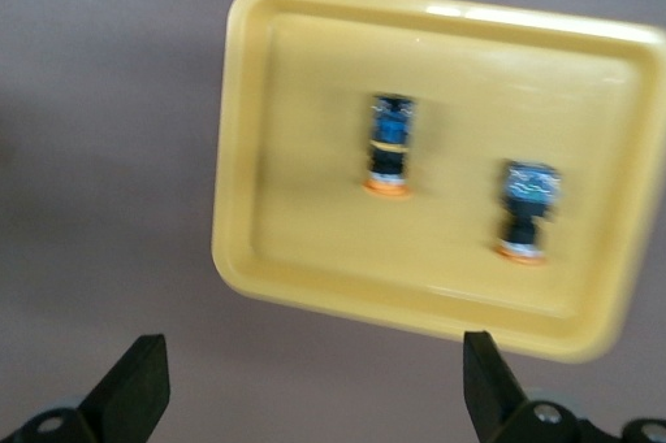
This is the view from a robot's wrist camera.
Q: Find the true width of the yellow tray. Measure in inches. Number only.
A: 13.8
